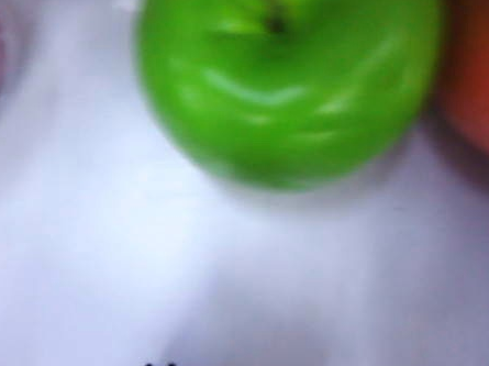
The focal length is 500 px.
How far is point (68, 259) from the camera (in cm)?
18.3
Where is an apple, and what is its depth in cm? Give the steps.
Location: (288, 51)
Endpoints: (137, 53), (439, 53)
Apparent size = 439 − 137 = 302 px
Physical size ≈ 7.4 cm
Depth = focal length × physical size ÷ apparent size = 500 × 7.4 ÷ 302 = 12.3 cm
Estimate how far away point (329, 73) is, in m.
0.11
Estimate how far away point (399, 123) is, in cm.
12.0
